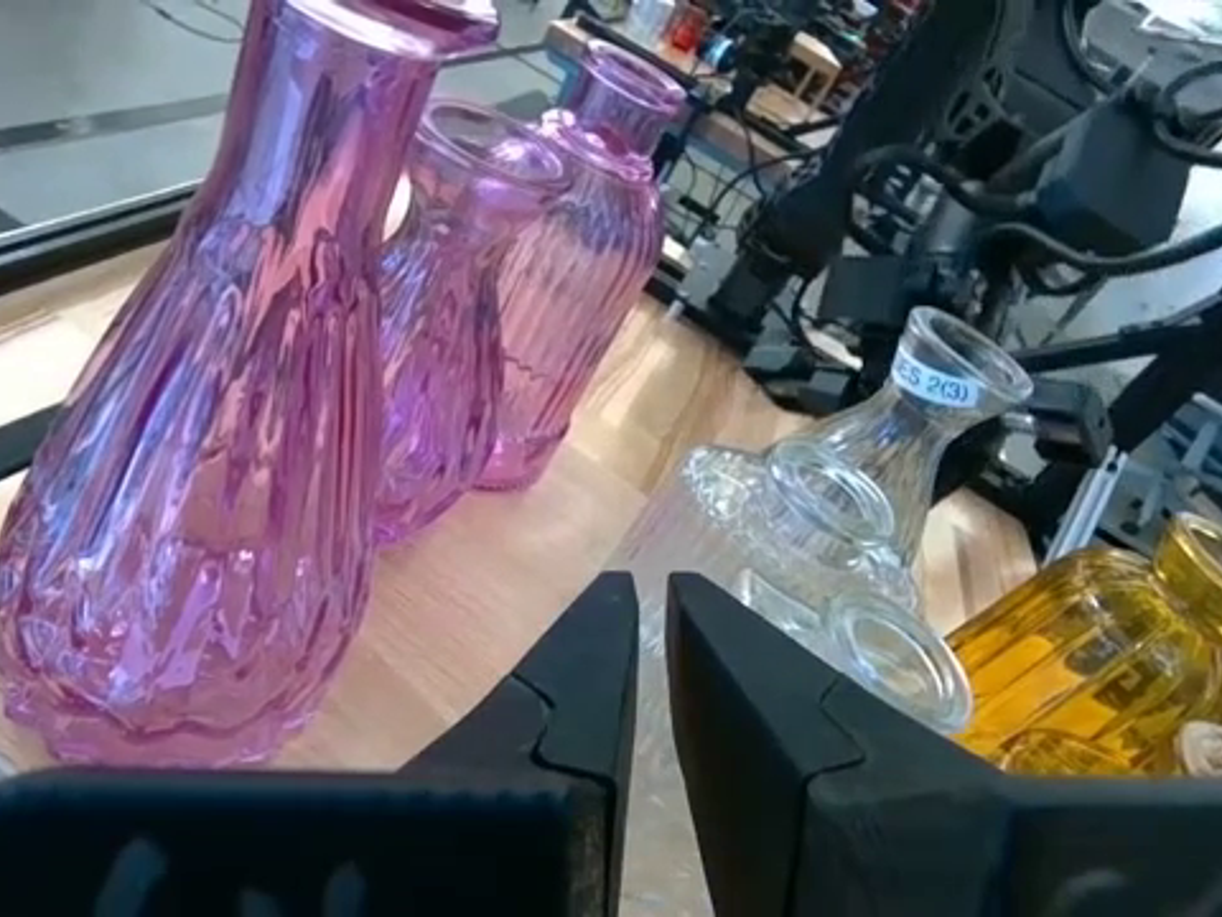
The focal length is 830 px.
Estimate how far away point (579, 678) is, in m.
0.073
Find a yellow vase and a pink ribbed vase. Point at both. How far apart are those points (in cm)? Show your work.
Yellow vase: at (1106, 658), depth ≈ 19.4 cm
Pink ribbed vase: at (484, 166), depth ≈ 17.4 cm
Offset across the image ≈ 18.1 cm
Depth offset = 19.4 - 17.4 = 2.0 cm
Total distance = √(offset across the image² + depth offset²) = √(18.1² + 2.0²) = 18.2 cm
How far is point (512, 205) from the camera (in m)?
0.180
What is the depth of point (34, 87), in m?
2.257
